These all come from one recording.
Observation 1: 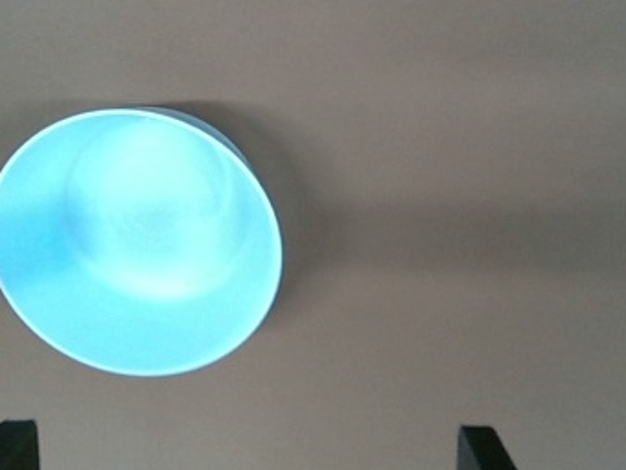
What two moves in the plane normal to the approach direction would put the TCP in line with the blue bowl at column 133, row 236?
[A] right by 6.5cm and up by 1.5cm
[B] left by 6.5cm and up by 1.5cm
[B] left by 6.5cm and up by 1.5cm
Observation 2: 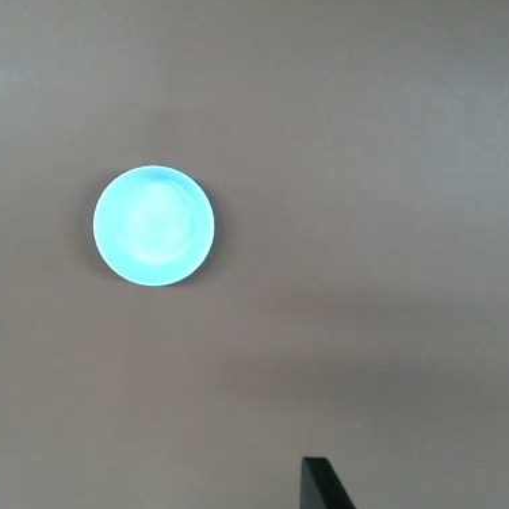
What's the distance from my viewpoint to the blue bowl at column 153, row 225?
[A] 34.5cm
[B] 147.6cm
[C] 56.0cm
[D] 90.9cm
[C] 56.0cm
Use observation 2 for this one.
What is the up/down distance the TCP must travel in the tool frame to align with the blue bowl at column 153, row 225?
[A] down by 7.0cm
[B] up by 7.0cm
[B] up by 7.0cm
